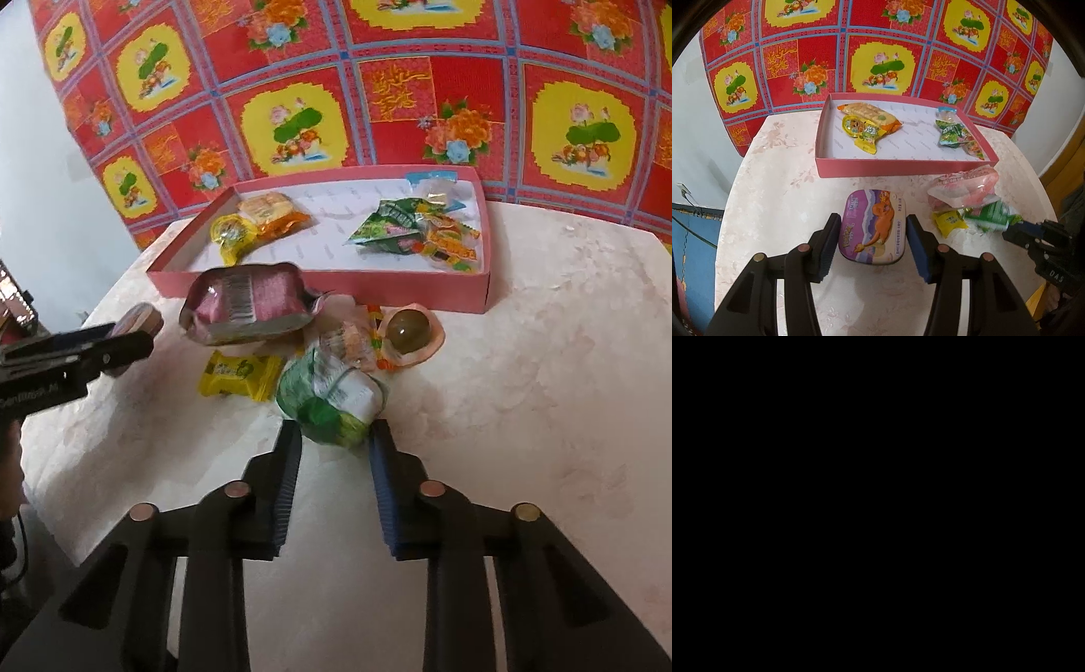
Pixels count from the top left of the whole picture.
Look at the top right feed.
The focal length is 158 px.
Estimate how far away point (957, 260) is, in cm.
6.4
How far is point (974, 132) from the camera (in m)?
0.259
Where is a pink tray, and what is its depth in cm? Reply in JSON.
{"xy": [904, 169], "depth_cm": 18.5}
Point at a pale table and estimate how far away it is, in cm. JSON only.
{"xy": [775, 207], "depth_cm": 14.8}
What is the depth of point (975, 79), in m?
0.245
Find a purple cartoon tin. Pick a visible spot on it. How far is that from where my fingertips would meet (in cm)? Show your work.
Where the fingertips would meet: pixel (871, 217), depth ~ 13.1 cm
Purple cartoon tin: pixel (873, 227), depth ~ 10.6 cm
Forward = object depth - fingertip depth = 10.6 - 13.1 = -2.5 cm
Right of the fingertips ~ 0.1 cm
Down from the fingertips ~ 0.1 cm
Straight-line distance = sqrt(forward**2 + right**2 + down**2) = sqrt((-2.5)**2 + 0.1**2 + 0.1**2) = 2.5 cm
